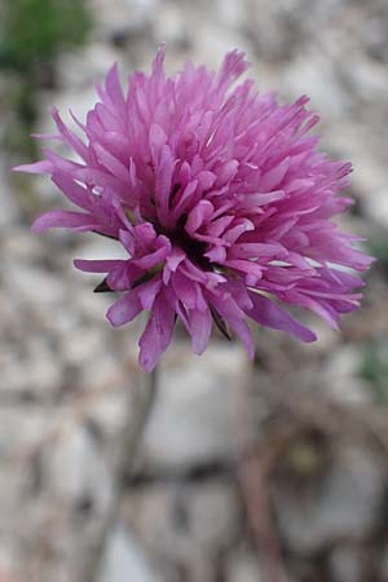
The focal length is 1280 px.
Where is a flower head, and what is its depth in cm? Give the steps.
Position in the image: (207, 204)
Edge pixels: (54, 111), (349, 311)
Span in pixels = √((349 − 54)² + (311 − 111)²) = 356 px
True span ≈ 3.7 cm
Distance from the camera = focal length × true span / span in pixels = 1280 × 3.7 / 356 = 13.3 cm
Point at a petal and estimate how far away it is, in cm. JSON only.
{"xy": [157, 334], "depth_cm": 13.0}
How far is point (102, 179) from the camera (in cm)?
13.4
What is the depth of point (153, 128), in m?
0.133
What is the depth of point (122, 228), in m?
0.133
